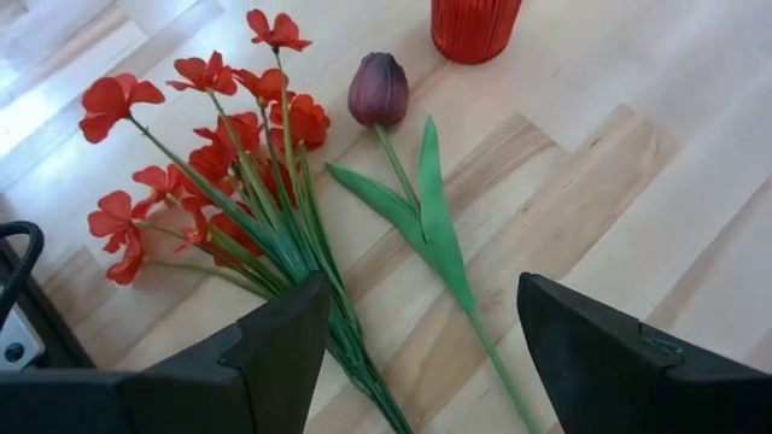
[request] Horizontally in the camera view, the space between the dark purple tulip bud located at (379, 92) and the thin green stem located at (521, 408) lies on which side of the thin green stem located at (521, 408), right or left?
[reply] Left
[request] If a wiper moved rightward across the whole photo, which would it pass later, the thin green stem located at (521, 408) or the dark purple tulip bud located at (379, 92)?
[reply] The thin green stem
